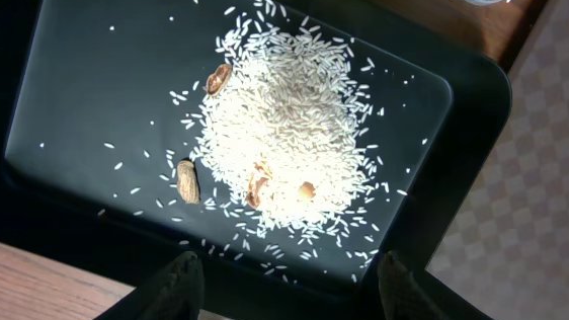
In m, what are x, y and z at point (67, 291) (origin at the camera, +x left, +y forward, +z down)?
(0.150, 0.229, 0.090)

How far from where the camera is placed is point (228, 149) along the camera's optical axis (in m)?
0.204

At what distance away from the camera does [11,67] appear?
0.187 m

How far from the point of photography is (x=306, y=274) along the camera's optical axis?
0.754 ft

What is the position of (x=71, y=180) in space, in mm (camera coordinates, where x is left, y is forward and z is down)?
(135, 210, 13)

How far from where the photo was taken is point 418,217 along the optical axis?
207 mm

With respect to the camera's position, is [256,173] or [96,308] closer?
[256,173]

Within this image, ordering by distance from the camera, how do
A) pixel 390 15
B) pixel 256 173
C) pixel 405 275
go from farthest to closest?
pixel 256 173 → pixel 390 15 → pixel 405 275

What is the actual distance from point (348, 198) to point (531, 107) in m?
0.130

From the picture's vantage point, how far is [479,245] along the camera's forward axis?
8.95 inches

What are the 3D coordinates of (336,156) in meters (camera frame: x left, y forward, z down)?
(-0.033, 0.206, -0.002)

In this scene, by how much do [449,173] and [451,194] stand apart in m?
0.013

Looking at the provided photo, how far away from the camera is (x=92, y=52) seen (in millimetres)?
192

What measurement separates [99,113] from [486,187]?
25.3 cm

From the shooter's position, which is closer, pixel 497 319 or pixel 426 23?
pixel 426 23

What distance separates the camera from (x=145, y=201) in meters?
0.214

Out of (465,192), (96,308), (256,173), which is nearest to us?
(465,192)

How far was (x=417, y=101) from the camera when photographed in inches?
7.99

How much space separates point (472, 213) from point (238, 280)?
0.164 m

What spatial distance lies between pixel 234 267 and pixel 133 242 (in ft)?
0.221

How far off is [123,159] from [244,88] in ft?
0.292

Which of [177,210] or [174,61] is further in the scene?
[177,210]

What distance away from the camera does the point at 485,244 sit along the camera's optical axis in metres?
0.227
